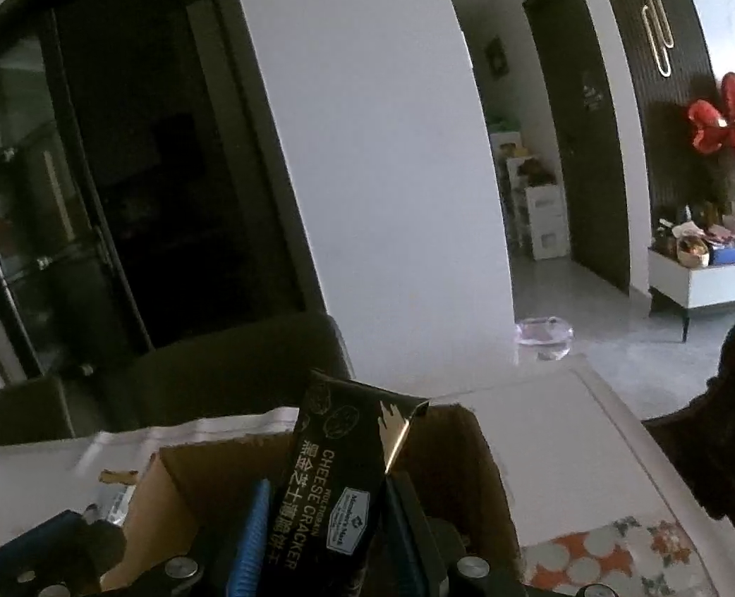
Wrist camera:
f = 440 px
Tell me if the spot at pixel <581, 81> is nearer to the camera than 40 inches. no
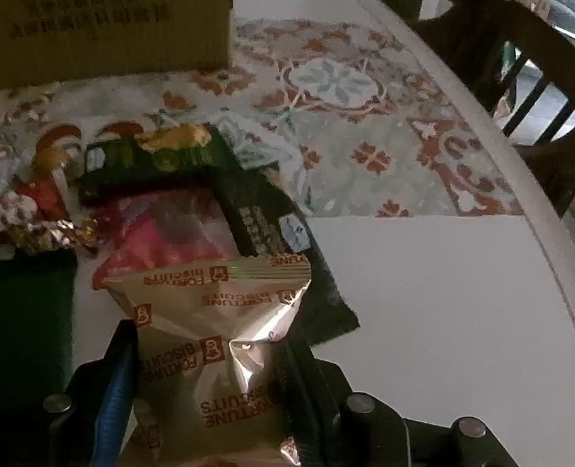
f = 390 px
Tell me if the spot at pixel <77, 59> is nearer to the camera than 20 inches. yes
